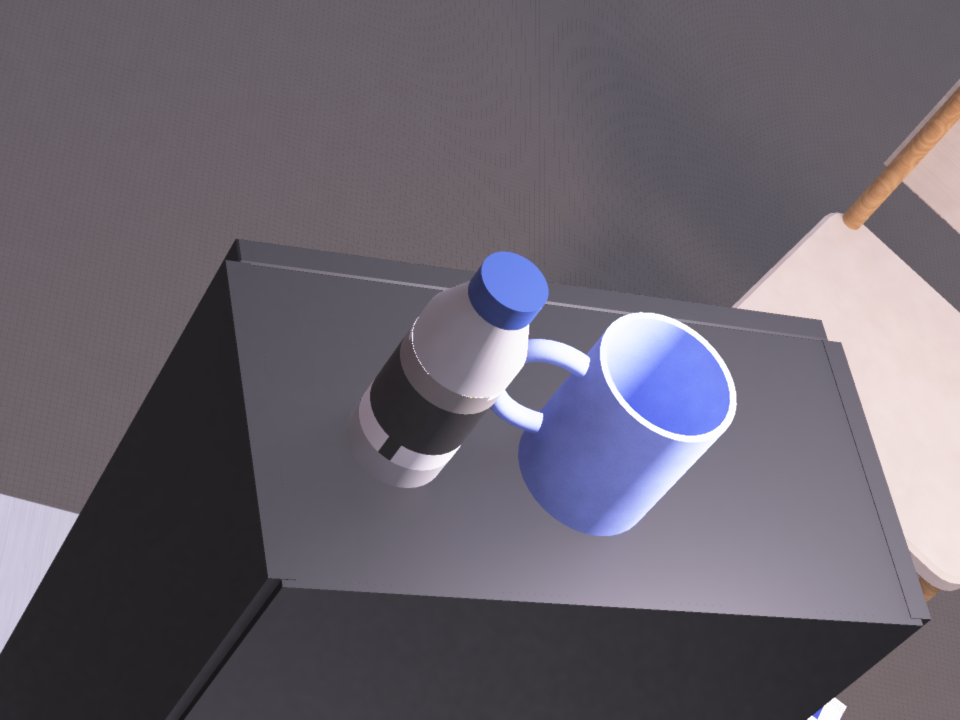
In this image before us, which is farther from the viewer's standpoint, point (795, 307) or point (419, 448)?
point (795, 307)

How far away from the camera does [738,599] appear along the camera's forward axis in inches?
37.78

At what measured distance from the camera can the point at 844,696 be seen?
9.698 ft

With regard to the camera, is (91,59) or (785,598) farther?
(91,59)

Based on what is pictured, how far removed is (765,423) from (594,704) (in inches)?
6.40

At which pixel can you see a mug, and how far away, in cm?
[603,438], 89.7 cm

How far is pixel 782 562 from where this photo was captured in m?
0.98

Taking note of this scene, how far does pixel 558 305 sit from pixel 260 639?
0.774 ft

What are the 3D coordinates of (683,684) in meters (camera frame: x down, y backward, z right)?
(0.157, -1.010, 0.099)

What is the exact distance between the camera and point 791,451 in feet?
3.38

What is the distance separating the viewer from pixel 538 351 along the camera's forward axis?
0.90 meters

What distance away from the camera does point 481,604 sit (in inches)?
35.42

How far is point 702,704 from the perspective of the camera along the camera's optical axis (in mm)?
1035

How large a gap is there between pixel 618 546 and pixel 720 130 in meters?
2.69

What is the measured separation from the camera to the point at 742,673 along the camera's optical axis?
39.83 inches

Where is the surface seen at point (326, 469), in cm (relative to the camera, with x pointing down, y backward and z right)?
(4.7, -89.9, -6.6)

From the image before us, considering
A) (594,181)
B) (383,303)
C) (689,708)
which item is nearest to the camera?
(383,303)

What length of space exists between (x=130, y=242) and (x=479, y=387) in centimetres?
207.3
